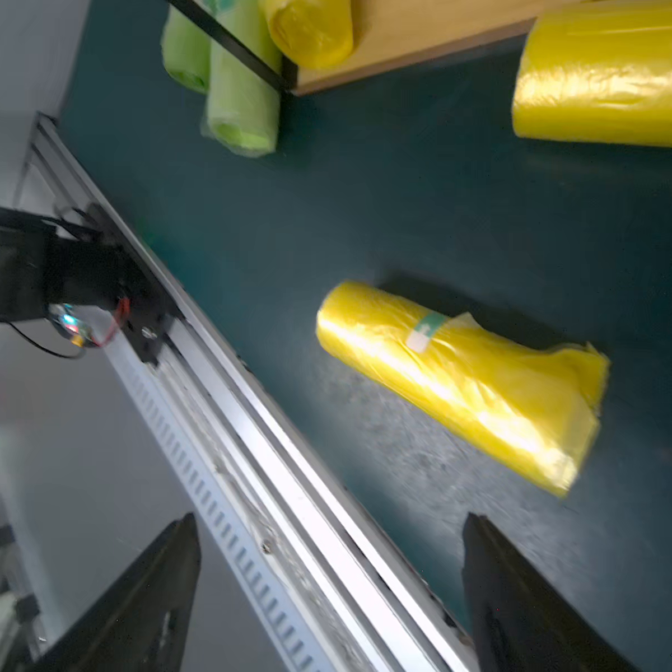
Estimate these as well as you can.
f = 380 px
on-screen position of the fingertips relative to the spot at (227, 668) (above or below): Above
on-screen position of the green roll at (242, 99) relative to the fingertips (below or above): Above
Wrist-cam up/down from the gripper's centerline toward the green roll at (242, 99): Up
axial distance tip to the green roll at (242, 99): 0.25 meters
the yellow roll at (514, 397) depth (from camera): 0.17 meters
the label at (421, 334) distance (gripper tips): 0.12 meters
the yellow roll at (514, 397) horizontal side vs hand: Right
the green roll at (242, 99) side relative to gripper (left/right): Left
